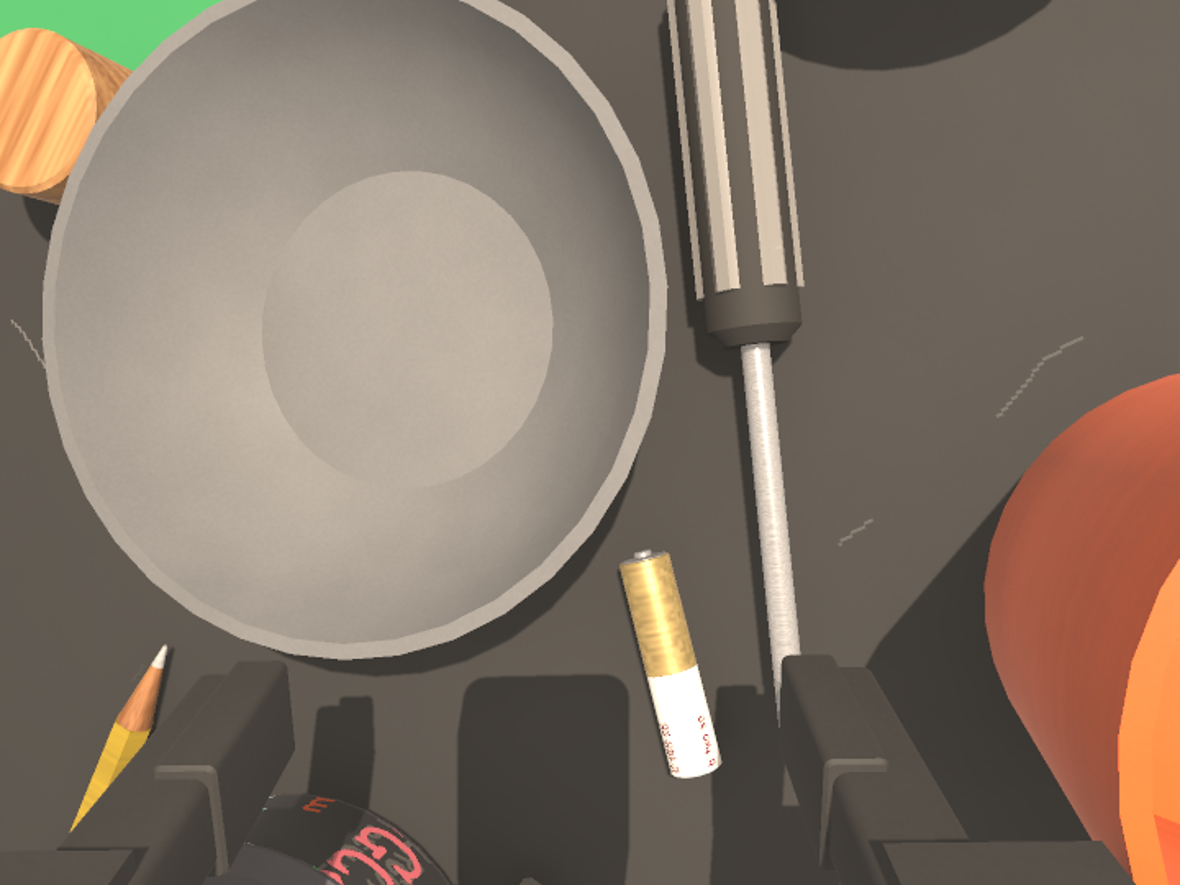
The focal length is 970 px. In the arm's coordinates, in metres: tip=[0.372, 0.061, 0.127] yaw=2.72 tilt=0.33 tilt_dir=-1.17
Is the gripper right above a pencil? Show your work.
Pencil: at (127, 735)
Going straight down, the gripper lands at: (627, 619)
Error right in the image ≈ -0.119 m
Error up in the image ≈ -0.030 m
Image right, in the arm's axes = (cos(yaw), sin(yaw)) = (cos(2.72), sin(2.72)) = (-0.912, 0.409)
Image up, in the arm's axes = (-sin(yaw), cos(yaw)) = (-0.409, -0.912)
Move = error right × image right + error up × image up = -0.119 × (-0.912, 0.409) + (-0.030) × (-0.409, -0.912) = (0.121, -0.021) m
Target = tip + move = (0.372, 0.061) + (0.121, -0.021) = (0.493, 0.040) m
Length of the move = √(0.121² + (-0.021)²) = 0.123 m
Lined up (within 0.02 m)? 0.123 ≥ 0.02, so no
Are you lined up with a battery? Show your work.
Battery: at (671, 664)
Going straight down, the gripper lands at: (627, 619)
Error right in the image ≈ 0.011 m
Error up in the image ≈ -0.007 m
Image right, in the arm's axes = (cos(yaw), sin(yaw)) = (cos(2.72), sin(2.72)) = (-0.912, 0.409)
Image up, in the arm's axes = (-sin(yaw), cos(yaw)) = (-0.409, -0.912)
Move = error right × image right + error up × image up = 0.011 × (-0.912, 0.409) + (-0.007) × (-0.409, -0.912) = (-0.007, 0.011) m
Target = tip + move = (0.372, 0.061) + (-0.007, 0.011) = (0.365, 0.072) m
Length of the move = √((-0.007)² + 0.011²) = 0.013 m
Lined up (within 0.02 m)? 0.013 < 0.02, so yes
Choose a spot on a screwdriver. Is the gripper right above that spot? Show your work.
Screwdriver: at (744, 238)
Going straight down, the gripper lands at: (627, 619)
Error right in the image ≈ 0.027 m
Error up in the image ≈ 0.075 m
Image right, in the arm's axes = (cos(yaw), sin(yaw)) = (cos(2.72), sin(2.72)) = (-0.912, 0.409)
Image up, in the arm's axes = (-sin(yaw), cos(yaw)) = (-0.409, -0.912)
Move = error right × image right + error up × image up = 0.027 × (-0.912, 0.409) + 0.075 × (-0.409, -0.912) = (-0.055, -0.057) m
Target = tip + move = (0.372, 0.061) + (-0.055, -0.057) = (0.317, 0.004) m
Length of the move = √((-0.055)² + (-0.057)²) = 0.079 m
Lined up (within 0.02 m)? 0.079 ≥ 0.02, so no
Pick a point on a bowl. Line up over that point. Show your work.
Bowl: at (354, 318)
Going straight down, the gripper lands at: (627, 619)
Error right in the image ≈ -0.060 m
Error up in the image ≈ 0.065 m
Image right, in the arm's axes = (cos(yaw), sin(yaw)) = (cos(2.72), sin(2.72)) = (-0.912, 0.409)
Image up, in the arm's axes = (-sin(yaw), cos(yaw)) = (-0.409, -0.912)
Move = error right × image right + error up × image up = -0.060 × (-0.912, 0.409) + 0.065 × (-0.409, -0.912) = (0.028, -0.084) m
Target = tip + move = (0.372, 0.061) + (0.028, -0.084) = (0.400, -0.023) m
Length of the move = √(0.028² + (-0.084)²) = 0.089 m
Lined up before the move (within 0.02 m)? 0.089 ≥ 0.02, so no
